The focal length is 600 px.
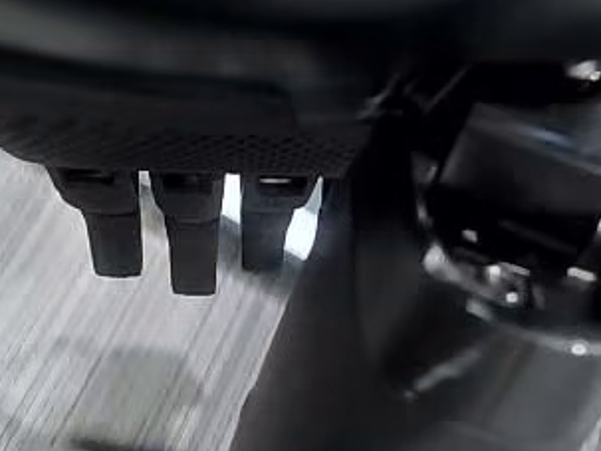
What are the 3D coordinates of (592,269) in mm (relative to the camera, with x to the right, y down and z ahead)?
(29, 5, 62)

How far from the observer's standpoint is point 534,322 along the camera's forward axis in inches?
2.26

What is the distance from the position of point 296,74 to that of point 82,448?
598 millimetres

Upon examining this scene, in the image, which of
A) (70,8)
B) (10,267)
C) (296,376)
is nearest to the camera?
(70,8)

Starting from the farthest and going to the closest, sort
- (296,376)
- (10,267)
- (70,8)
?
(10,267) → (296,376) → (70,8)

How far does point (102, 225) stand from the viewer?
0.469 ft

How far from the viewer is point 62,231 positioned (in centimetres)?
62.3

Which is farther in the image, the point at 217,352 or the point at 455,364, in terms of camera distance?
the point at 217,352

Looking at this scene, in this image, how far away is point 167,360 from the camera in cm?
61.9

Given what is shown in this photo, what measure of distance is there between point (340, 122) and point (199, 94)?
1.5 cm

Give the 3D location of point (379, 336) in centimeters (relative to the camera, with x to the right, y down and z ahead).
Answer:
(0.8, 1.2, 6.3)

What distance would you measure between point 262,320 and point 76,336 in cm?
19.9

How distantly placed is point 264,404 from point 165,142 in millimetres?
37

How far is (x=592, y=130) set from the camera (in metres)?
0.059

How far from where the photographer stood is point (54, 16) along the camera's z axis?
5.4 centimetres

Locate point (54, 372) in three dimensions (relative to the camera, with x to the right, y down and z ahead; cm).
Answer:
(-24.6, 14.6, 57.9)

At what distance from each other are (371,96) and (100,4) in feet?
0.088

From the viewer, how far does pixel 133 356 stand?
23.98 inches

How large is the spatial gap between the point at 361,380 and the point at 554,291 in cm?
2.1

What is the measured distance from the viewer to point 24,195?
62.1 centimetres

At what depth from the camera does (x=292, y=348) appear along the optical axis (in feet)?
0.250

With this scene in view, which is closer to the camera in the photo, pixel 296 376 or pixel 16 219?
pixel 296 376

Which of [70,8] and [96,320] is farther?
[96,320]
